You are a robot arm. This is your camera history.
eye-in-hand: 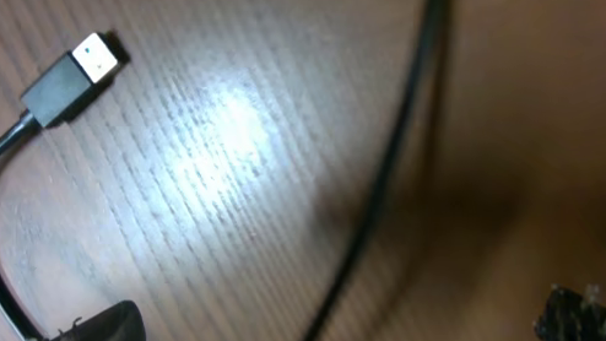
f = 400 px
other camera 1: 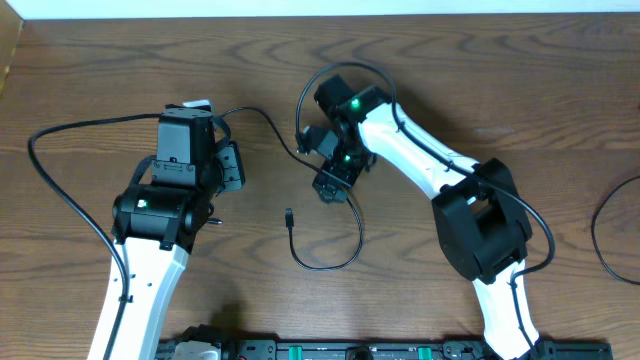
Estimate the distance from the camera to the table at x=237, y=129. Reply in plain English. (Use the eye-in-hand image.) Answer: The estimated depth of the table at x=237, y=129 from the camera is 13.6 cm.
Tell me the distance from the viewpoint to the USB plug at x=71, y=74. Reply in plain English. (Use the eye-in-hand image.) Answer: Judging by eye, the USB plug at x=71, y=74 is 14.3 cm from the camera.
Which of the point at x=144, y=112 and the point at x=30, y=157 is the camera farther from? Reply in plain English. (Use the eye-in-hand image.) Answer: As for the point at x=144, y=112 and the point at x=30, y=157, the farther away is the point at x=30, y=157.
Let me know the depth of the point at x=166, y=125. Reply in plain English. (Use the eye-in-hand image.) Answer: The estimated depth of the point at x=166, y=125 from the camera is 14.4 cm.
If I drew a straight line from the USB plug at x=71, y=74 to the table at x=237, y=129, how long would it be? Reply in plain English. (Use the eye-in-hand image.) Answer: A string stretched from the USB plug at x=71, y=74 to the table at x=237, y=129 would measure 6.1 cm.
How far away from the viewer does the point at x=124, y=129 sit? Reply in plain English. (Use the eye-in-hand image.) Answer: The point at x=124, y=129 is at a depth of 15.0 cm.
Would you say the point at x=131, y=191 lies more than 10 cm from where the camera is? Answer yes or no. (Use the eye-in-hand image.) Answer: Yes.
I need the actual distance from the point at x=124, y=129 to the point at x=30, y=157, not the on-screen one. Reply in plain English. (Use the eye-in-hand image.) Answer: The point at x=124, y=129 and the point at x=30, y=157 are 4.9 cm apart.
